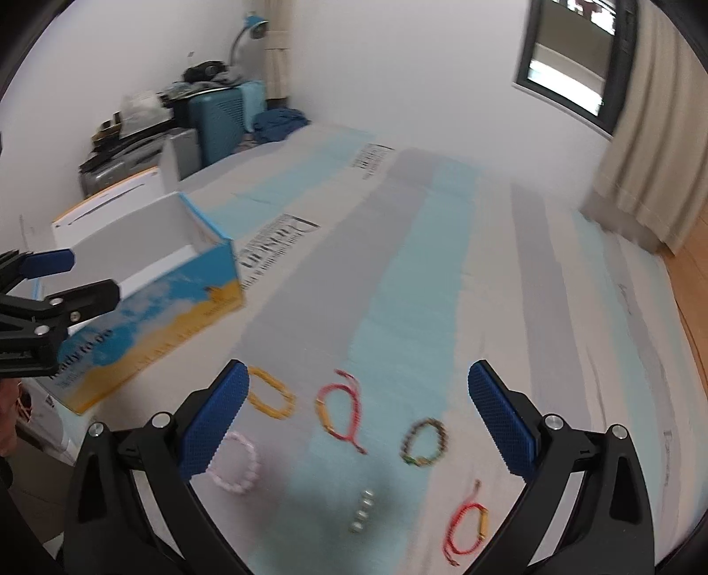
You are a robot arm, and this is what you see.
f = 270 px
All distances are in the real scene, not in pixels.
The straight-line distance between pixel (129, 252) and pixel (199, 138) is 667 mm.
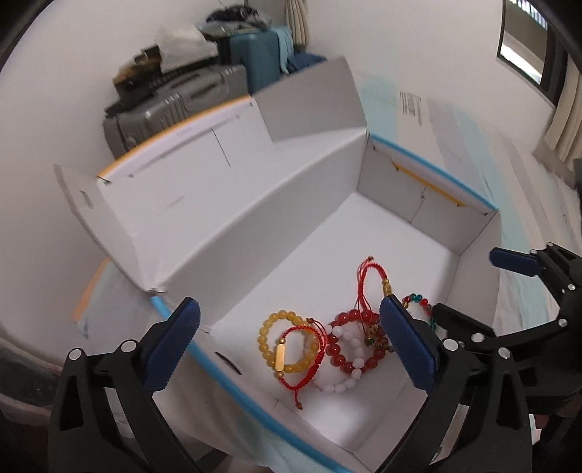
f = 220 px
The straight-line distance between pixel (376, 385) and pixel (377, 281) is 134 mm.
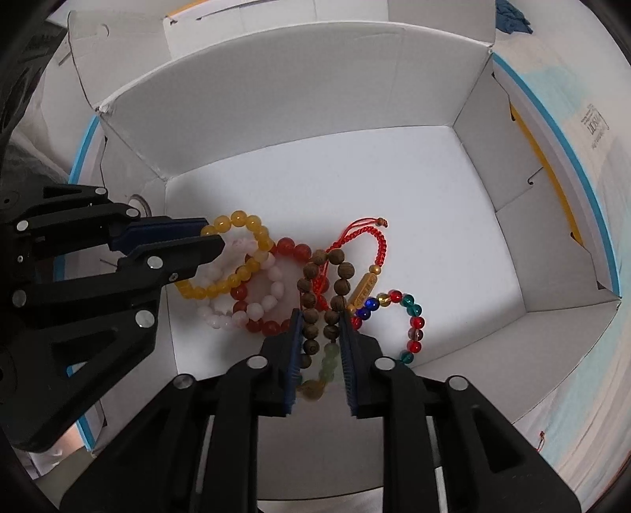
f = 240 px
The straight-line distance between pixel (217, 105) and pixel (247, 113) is 27 mm.
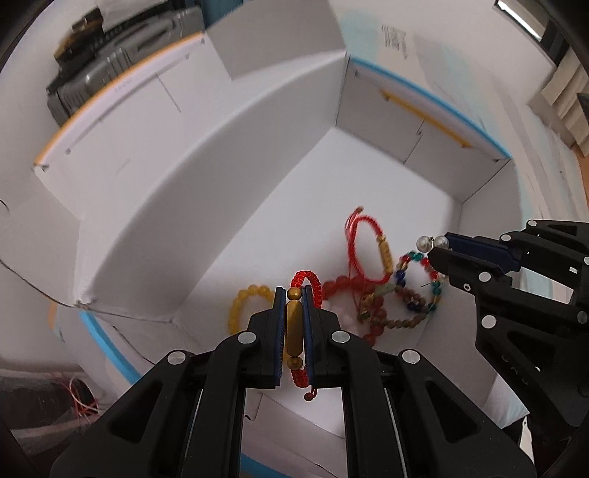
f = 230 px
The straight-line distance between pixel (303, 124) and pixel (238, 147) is 98 mm.
